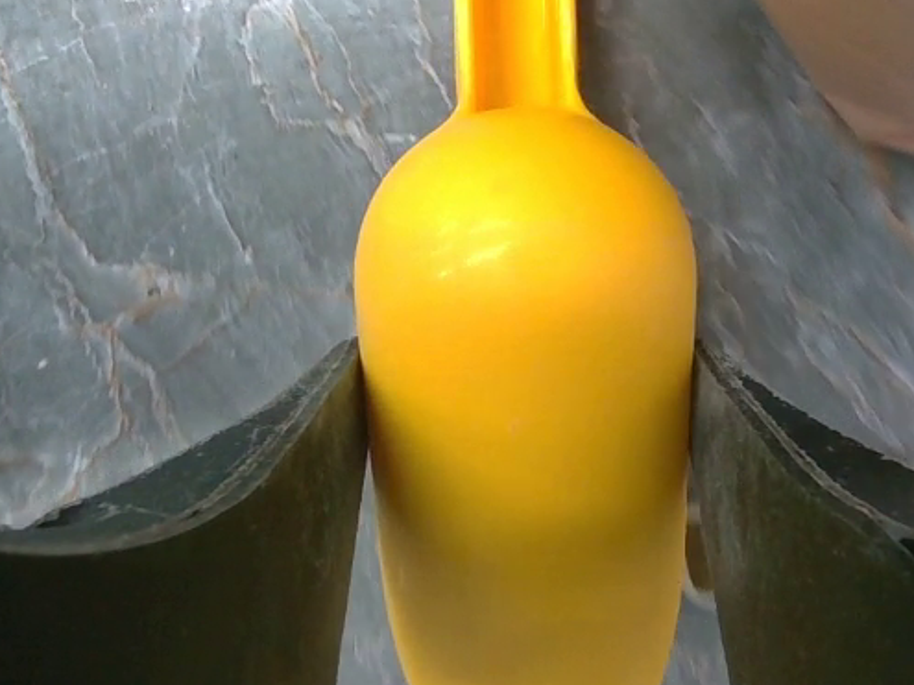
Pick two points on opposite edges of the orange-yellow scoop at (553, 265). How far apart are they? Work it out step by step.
Real span ≈ 5.5 cm
Edge pixels: (355, 265), (695, 265)
Span in the image = 695 − 355 = 340 px
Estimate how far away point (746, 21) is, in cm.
17.2
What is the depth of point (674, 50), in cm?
17.4
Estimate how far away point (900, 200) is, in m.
0.17
